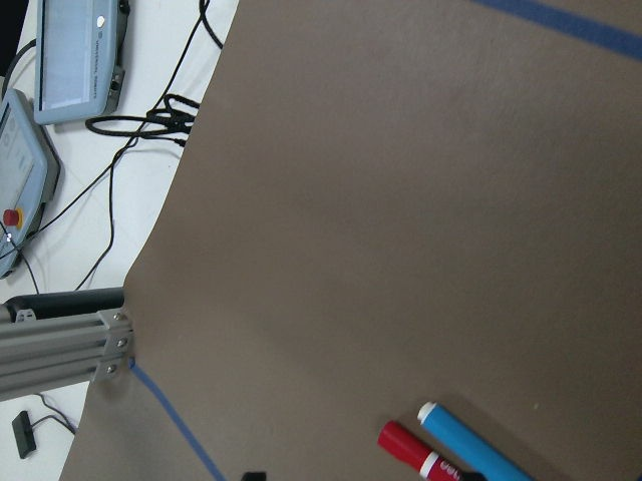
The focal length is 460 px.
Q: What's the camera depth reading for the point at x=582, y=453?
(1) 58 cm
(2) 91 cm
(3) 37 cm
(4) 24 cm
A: 4
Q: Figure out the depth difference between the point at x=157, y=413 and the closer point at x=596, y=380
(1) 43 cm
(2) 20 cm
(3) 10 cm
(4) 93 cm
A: 2
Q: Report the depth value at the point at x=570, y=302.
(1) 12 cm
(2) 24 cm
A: 2
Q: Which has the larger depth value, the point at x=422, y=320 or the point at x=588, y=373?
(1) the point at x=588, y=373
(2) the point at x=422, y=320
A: 2
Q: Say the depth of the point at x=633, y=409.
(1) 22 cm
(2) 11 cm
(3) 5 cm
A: 1
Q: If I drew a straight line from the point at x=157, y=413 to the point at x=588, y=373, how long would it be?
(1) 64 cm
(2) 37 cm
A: 2
